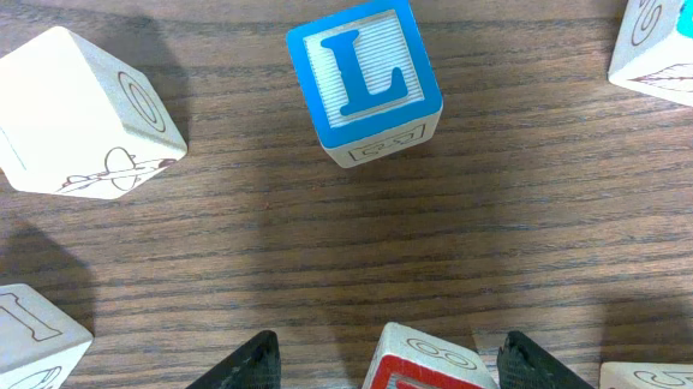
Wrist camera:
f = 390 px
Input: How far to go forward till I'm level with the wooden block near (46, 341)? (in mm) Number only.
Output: 9
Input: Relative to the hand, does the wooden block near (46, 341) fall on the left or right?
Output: left
